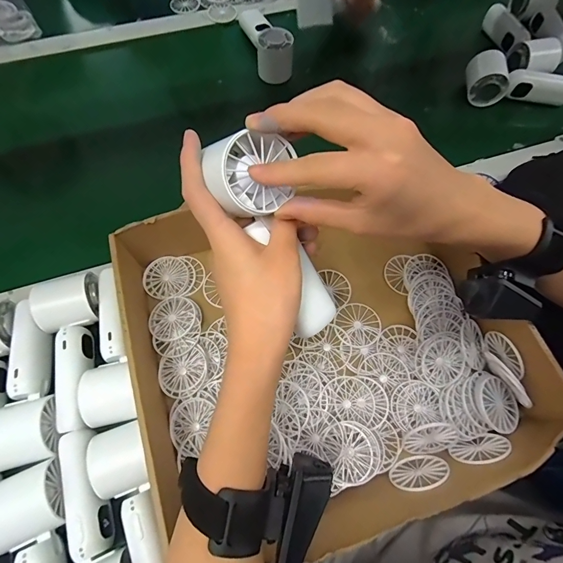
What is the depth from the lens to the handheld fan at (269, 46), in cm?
55.3
